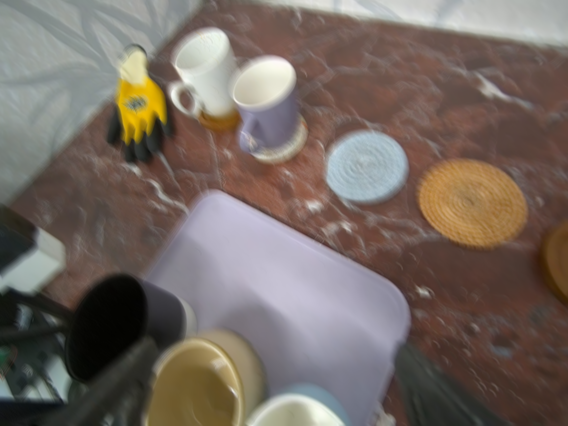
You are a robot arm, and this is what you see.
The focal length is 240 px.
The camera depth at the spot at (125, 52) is 58.1 cm.
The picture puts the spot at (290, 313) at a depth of 28.3 cm.
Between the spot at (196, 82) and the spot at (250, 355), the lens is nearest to the spot at (250, 355).
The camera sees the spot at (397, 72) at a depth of 40.4 cm.
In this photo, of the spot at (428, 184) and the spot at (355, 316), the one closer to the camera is the spot at (355, 316).
